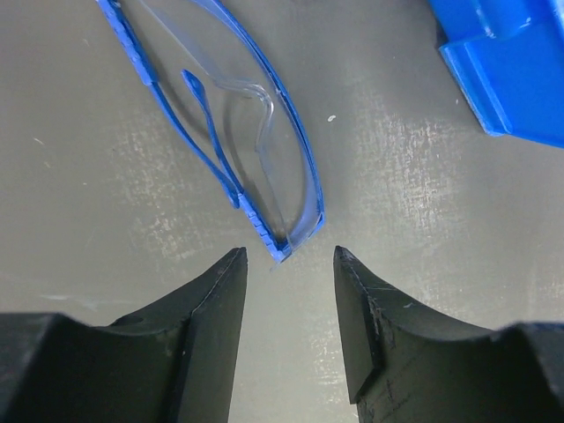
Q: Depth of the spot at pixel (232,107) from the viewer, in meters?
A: 0.166
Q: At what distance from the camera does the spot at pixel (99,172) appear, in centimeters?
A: 17.4
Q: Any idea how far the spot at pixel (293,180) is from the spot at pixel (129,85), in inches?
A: 3.6
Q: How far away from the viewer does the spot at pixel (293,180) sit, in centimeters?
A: 18.0
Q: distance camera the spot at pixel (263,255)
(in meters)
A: 0.195
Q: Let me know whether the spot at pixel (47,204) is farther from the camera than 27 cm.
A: no
